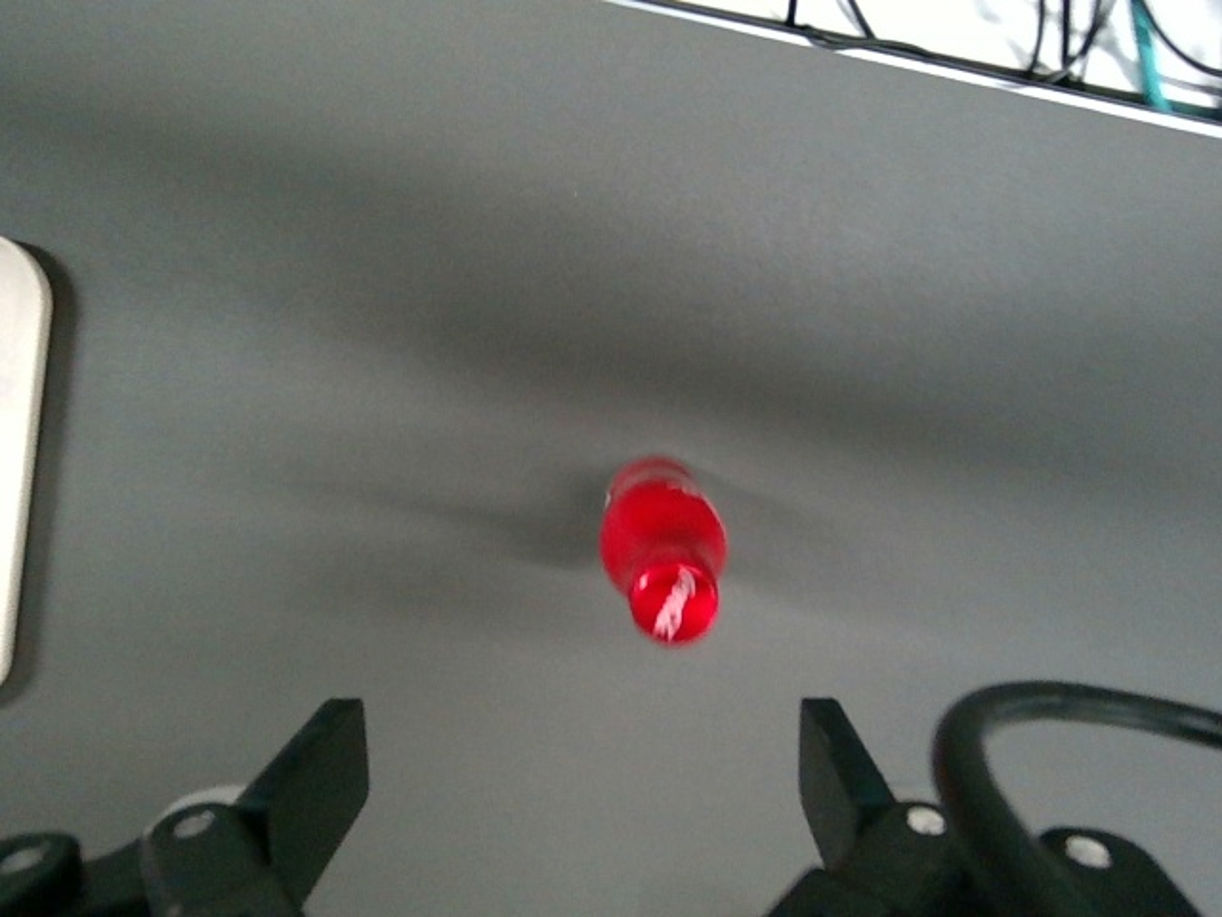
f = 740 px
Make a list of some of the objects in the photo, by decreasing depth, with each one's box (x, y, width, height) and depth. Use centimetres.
white plastic object: [0, 237, 52, 447]; 38.5 cm
red bottle: [600, 457, 127, 187]; 24.3 cm

